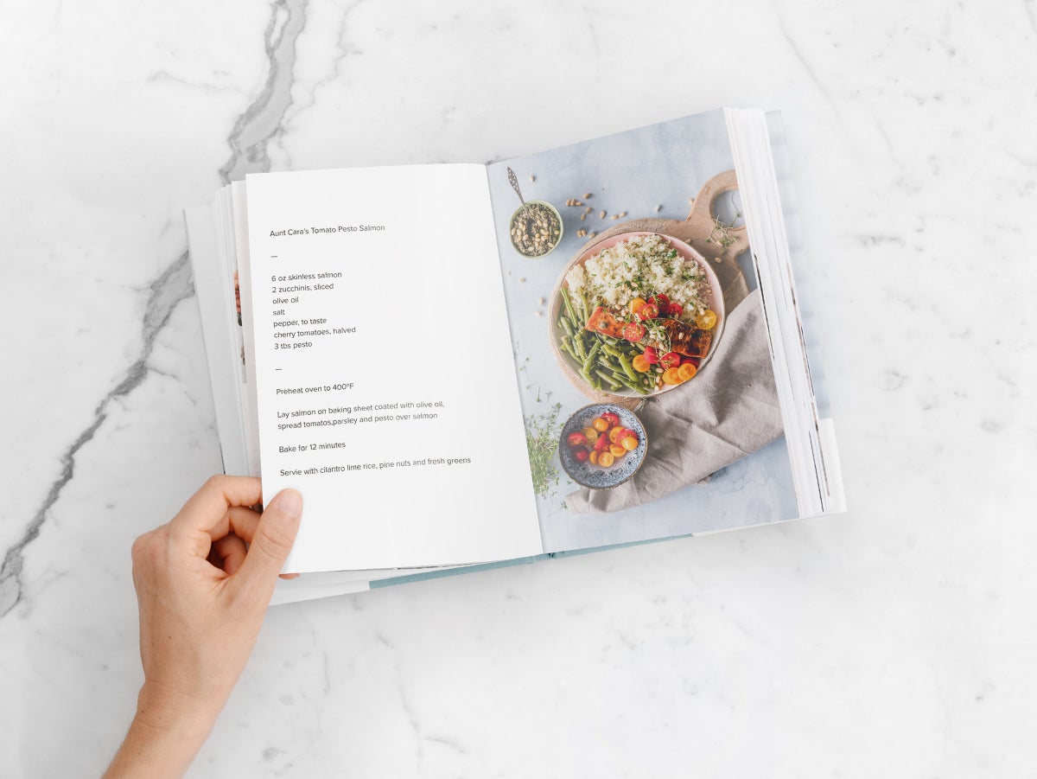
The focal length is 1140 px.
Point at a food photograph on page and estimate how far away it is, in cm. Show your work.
Position in the image: (641, 339)
Edge pixels: (610, 137), (669, 533)
Size in pixels = √((669 − 610)² + (533 − 137)²) = 400 px
True size ≈ 21.9 cm
Depth = focal length × true size ÷ size in pixels = 1140 × 21.9 ÷ 400 = 62.4 cm
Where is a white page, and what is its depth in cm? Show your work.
Position in the image: (390, 361)
Edge pixels: (349, 171), (424, 564)
Size in pixels = √((424 − 349)² + (564 − 171)²) = 400 px
True size ≈ 21.9 cm
Depth = focal length × true size ÷ size in pixels = 1140 × 21.9 ÷ 400 = 62.4 cm
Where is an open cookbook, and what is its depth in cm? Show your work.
Position in the image: (518, 353)
Edge pixels: (212, 373), (808, 332)
Size in pixels = √((808 − 212)² + (373 − 332)²) = 597 px
True size ≈ 32.8 cm
Depth = focal length × true size ÷ size in pixels = 1140 × 32.8 ÷ 597 = 62.6 cm
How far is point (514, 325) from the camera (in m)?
0.635
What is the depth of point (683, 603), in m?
0.664
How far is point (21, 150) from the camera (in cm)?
68.1
